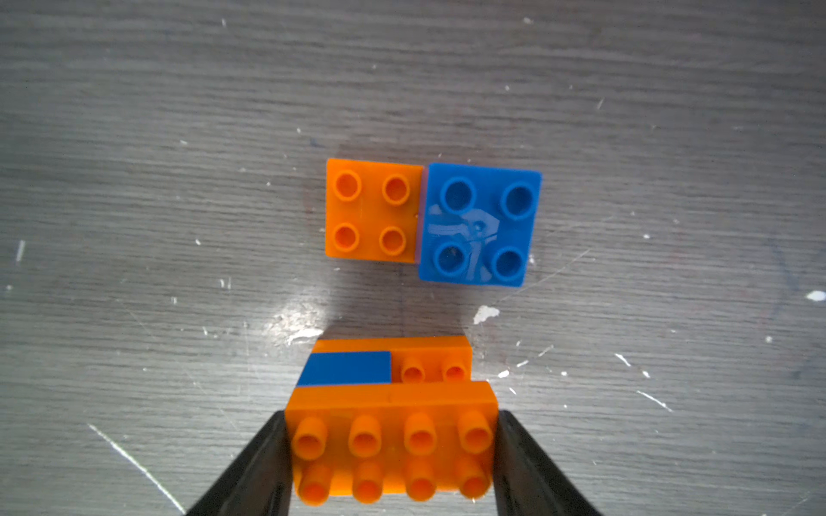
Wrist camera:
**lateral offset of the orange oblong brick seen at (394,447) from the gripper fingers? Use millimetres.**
2mm left

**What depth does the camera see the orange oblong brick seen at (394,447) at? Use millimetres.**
86mm

